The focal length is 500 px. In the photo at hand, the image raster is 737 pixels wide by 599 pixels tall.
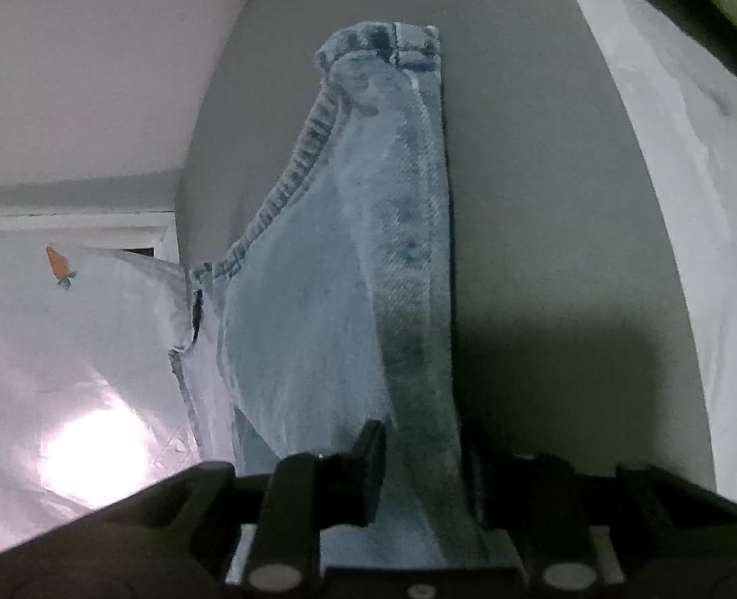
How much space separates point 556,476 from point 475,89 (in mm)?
130

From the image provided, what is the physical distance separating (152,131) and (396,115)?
566mm

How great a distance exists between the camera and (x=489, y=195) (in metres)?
0.159

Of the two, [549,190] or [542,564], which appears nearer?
[542,564]

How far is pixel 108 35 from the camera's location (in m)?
0.425

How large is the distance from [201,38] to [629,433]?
0.540 meters

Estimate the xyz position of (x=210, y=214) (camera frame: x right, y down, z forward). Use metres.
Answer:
(-0.174, -0.092, 0.524)

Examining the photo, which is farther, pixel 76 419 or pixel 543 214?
pixel 76 419

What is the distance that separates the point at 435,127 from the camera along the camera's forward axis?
167 millimetres

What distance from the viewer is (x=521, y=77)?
142 millimetres

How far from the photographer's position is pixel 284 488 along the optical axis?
0.081m

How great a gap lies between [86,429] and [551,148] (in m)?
0.740

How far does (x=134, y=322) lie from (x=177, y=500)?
2.293ft

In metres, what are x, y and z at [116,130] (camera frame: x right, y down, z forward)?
(-0.342, -0.224, 0.586)

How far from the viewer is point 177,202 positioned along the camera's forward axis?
2.452ft

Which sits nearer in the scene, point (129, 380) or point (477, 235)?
point (477, 235)

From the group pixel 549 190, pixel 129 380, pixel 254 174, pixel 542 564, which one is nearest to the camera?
pixel 542 564

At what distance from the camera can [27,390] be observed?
60.6cm

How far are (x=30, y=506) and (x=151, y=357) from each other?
1.026 feet

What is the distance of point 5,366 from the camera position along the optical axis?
59.0 cm

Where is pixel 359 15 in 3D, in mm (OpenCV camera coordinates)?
(-8, -146, 229)

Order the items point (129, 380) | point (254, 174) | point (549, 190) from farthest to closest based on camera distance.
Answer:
1. point (129, 380)
2. point (254, 174)
3. point (549, 190)

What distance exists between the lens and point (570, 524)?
65mm
